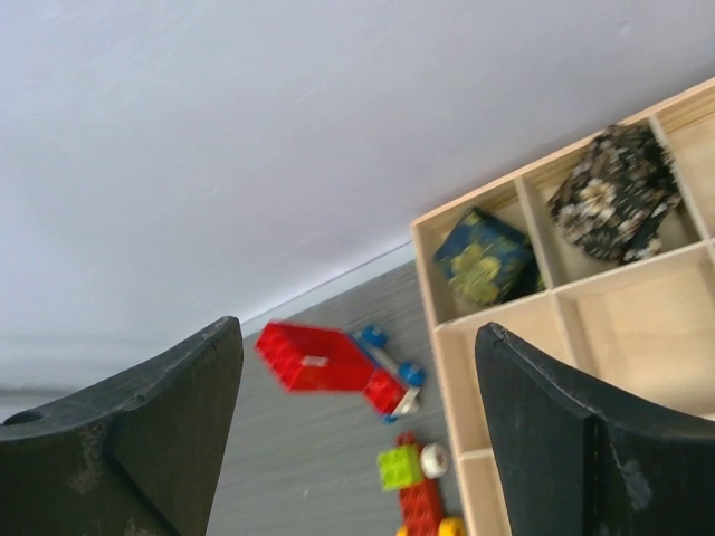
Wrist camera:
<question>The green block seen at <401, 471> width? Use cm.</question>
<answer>About 3.7 centimeters</answer>
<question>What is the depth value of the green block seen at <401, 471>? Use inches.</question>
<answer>About 17.1 inches</answer>
